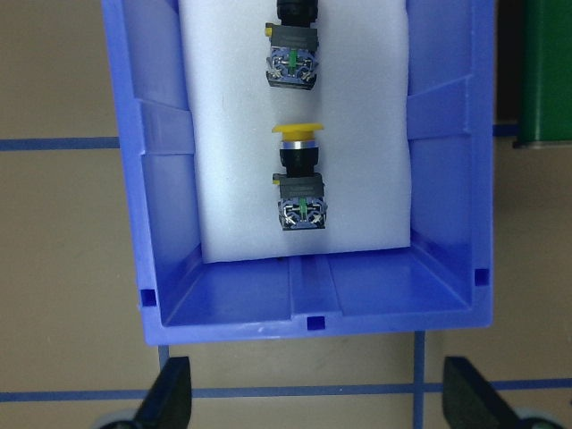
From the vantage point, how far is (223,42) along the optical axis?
12.37 inches

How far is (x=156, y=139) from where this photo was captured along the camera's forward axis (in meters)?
0.244

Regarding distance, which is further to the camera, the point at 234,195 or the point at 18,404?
the point at 18,404

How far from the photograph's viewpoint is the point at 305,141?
0.977 ft

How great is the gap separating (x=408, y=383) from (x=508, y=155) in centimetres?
22.8

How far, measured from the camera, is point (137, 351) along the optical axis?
1.269ft

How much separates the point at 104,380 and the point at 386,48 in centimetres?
38.4

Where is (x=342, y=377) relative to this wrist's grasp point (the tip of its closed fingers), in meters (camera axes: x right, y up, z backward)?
(0.039, -0.095, -0.232)

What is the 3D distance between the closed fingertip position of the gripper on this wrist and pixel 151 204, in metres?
0.133

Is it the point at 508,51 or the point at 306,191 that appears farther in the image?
the point at 508,51

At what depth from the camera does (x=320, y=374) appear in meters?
0.391

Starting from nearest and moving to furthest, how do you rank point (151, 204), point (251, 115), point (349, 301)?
point (151, 204), point (349, 301), point (251, 115)

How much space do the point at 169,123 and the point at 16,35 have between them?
189 millimetres

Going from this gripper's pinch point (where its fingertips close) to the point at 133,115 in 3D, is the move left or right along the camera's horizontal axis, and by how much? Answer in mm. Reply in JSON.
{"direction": "left", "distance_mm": 95}

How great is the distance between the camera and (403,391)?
0.393 meters

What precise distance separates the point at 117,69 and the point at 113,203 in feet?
0.568

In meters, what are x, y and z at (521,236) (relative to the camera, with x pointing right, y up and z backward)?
(0.208, -0.018, -0.370)

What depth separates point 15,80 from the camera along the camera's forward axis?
1.140 feet

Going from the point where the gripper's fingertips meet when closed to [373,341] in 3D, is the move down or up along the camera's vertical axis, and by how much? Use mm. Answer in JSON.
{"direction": "down", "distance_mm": 60}

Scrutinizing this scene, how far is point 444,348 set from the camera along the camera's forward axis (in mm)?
388

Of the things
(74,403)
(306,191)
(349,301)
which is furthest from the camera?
(74,403)

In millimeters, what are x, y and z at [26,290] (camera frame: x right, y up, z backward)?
(-239, -67, -377)

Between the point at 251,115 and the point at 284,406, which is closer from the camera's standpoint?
the point at 251,115

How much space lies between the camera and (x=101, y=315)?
38.1cm

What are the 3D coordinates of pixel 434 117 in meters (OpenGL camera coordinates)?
(0.094, 0.064, -0.267)

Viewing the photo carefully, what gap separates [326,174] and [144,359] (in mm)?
243

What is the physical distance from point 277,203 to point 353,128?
0.276ft
